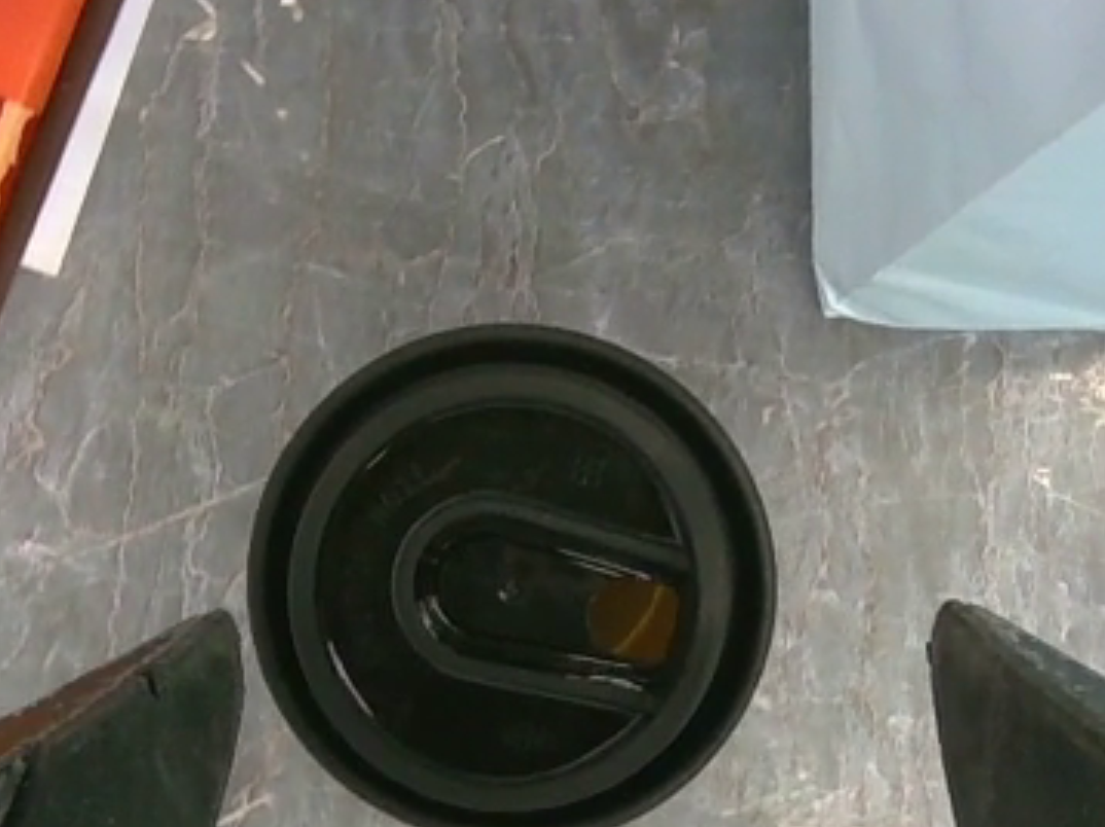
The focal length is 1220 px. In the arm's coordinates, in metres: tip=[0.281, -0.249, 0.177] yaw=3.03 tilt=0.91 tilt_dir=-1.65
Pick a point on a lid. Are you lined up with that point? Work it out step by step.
Lid: pixel (513, 544)
Where the gripper would land if lowered vertically: (603, 613)
Error right in the image ≈ -0.015 m
Error up in the image ≈ 0.011 m
Image right, in the arm's axes = (cos(yaw), sin(yaw)) = (cos(3.03), sin(3.03)) = (-0.994, 0.111)
Image up, in the arm's axes = (-sin(yaw), cos(yaw)) = (-0.111, -0.994)
Move = error right × image right + error up × image up = -0.015 × (-0.994, 0.111) + 0.011 × (-0.111, -0.994) = (0.014, -0.013) m
New position = tip + move = (0.281, -0.249) + (0.014, -0.013) = (0.295, -0.262) m
Distance to move = √(0.014² + (-0.013)²) = 0.019 m
Lined up (within 0.02 m)? 0.019 < 0.02, so yes
